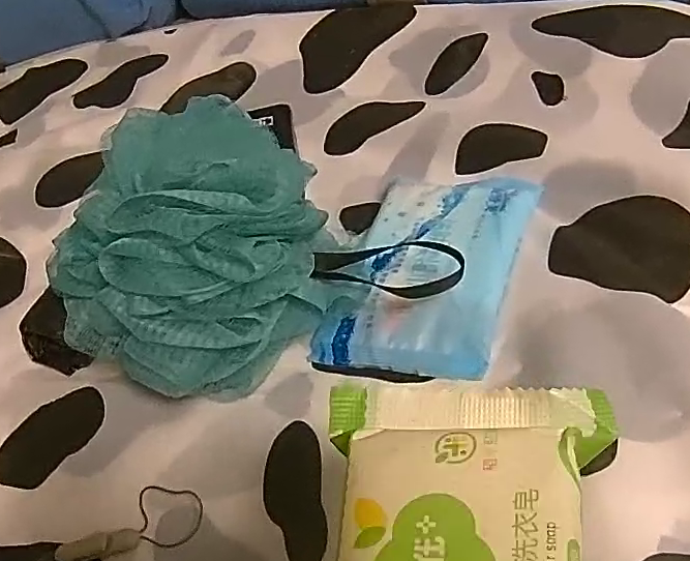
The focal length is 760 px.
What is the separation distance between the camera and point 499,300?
0.33m

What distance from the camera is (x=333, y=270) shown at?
0.32m

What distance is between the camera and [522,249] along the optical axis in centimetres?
34.7

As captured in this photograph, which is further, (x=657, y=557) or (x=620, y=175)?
(x=620, y=175)

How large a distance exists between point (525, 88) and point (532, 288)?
0.16m

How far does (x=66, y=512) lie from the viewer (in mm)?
306

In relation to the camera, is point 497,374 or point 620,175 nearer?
point 497,374

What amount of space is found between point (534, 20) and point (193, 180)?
28.2cm

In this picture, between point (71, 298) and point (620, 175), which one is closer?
point (71, 298)

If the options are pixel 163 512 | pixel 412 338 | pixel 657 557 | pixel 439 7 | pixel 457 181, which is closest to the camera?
pixel 657 557

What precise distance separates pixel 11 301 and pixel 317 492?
238 mm

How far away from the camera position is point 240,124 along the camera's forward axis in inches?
13.00

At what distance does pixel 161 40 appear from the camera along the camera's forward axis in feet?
1.91

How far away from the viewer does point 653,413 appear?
26.2cm

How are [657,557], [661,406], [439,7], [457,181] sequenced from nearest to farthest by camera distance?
1. [657,557]
2. [661,406]
3. [457,181]
4. [439,7]

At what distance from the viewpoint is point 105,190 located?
0.32 m

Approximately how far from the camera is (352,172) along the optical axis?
1.428 feet

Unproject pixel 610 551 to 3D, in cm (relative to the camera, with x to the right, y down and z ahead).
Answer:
(8.6, 8.7, 23.0)

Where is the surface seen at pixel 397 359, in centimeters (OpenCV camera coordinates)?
(2.2, 3.3, 32.4)

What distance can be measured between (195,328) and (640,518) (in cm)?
17.9

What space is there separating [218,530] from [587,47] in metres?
0.34

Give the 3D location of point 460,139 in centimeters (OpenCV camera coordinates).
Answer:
(6.2, -7.8, 41.9)

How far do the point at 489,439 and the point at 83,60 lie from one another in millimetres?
574
